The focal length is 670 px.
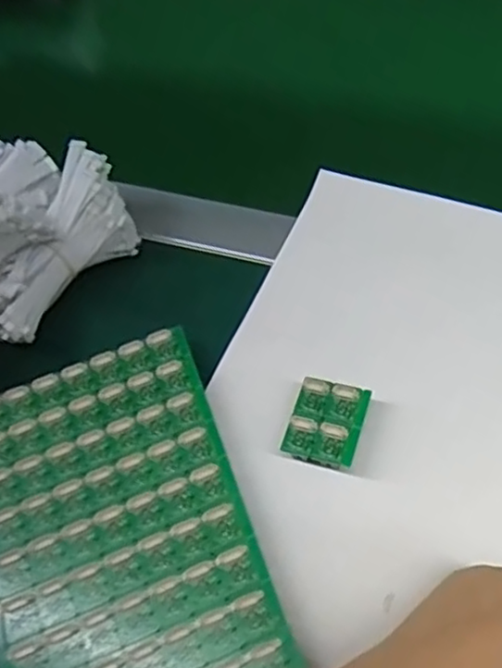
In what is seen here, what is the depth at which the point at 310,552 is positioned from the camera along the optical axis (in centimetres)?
32.8

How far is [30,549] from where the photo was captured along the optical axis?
333 millimetres

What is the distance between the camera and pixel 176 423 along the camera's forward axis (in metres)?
0.35

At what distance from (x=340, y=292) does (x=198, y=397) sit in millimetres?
110

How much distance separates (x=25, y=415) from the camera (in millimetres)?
372

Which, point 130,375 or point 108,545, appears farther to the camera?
point 130,375

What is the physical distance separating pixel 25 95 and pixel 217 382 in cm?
44.6

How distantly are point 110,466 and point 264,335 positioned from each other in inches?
4.38

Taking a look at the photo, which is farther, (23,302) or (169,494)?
(23,302)

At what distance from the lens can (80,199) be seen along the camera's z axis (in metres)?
0.41

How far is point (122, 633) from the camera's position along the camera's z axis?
1.004ft

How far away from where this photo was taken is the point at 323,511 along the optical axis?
1.131ft

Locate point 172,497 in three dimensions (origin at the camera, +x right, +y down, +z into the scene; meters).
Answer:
(-0.036, 0.079, 0.331)

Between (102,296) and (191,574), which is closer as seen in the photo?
(191,574)

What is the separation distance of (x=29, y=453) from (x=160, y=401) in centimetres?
7.0

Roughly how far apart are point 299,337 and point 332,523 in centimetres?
10.9

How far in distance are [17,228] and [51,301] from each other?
5.3 centimetres

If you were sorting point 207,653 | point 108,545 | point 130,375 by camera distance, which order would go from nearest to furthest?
1. point 207,653
2. point 108,545
3. point 130,375

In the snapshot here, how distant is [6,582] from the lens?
0.33m

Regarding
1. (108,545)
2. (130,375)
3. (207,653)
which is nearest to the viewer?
(207,653)

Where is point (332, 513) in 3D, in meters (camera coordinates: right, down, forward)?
(0.044, 0.093, 0.344)

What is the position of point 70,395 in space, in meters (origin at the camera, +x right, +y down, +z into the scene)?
(-0.094, 0.033, 0.374)

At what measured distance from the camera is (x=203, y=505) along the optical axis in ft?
1.07
